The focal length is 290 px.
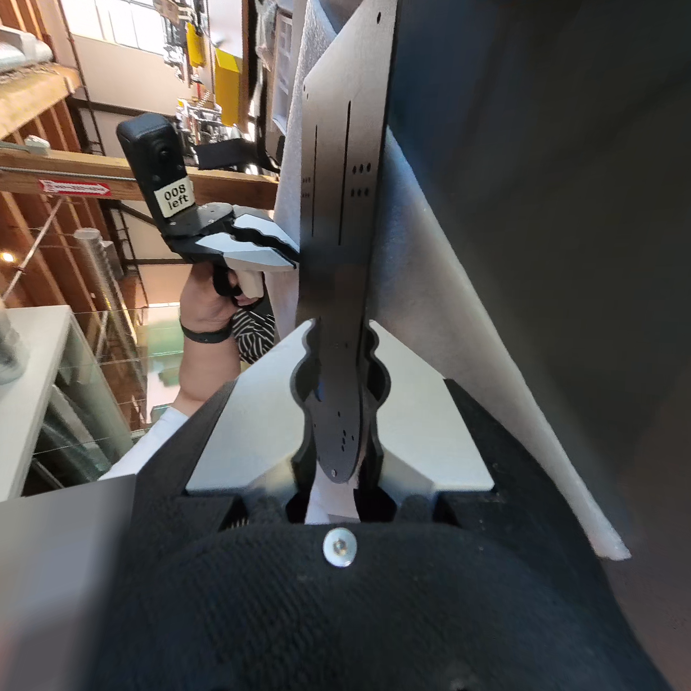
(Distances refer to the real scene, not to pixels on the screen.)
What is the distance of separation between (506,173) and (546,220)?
0.87 inches

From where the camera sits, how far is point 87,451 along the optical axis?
11.438ft

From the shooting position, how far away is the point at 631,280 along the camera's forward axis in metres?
0.07

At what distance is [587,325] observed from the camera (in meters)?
0.08

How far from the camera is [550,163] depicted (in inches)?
3.26

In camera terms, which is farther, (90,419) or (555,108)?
(90,419)

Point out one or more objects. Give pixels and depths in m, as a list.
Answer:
- foam (430, 299): 0.128 m
- plate (336, 187): 0.168 m
- white table (26, 355): 2.587 m

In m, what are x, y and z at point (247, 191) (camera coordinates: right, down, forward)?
(-1.005, -1.582, 2.981)

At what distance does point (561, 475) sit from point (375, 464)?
62 mm

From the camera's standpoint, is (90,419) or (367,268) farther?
(90,419)

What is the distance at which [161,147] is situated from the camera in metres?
0.26

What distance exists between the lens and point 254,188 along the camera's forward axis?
117.66 inches

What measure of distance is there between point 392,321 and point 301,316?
130 millimetres

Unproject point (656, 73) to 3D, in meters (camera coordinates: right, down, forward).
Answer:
(0.067, -0.059, 0.063)

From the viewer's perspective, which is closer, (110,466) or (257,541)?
(257,541)

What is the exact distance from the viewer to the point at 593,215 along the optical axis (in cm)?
7.6

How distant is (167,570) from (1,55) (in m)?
6.27

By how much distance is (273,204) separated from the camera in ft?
10.34
